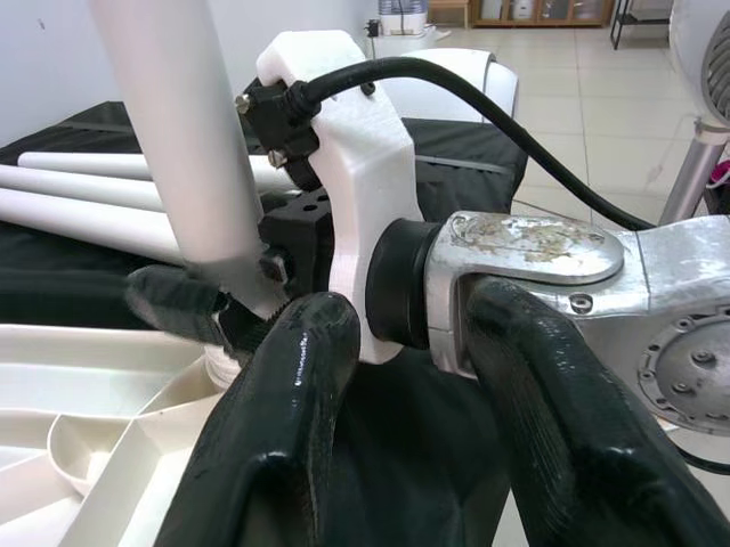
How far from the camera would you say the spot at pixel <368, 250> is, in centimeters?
14.9 cm
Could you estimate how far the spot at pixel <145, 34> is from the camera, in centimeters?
13.4 cm
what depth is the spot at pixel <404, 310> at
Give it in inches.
5.7 in
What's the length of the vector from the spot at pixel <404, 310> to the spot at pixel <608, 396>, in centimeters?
8.7 cm
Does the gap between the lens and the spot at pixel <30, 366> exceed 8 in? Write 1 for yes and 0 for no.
1
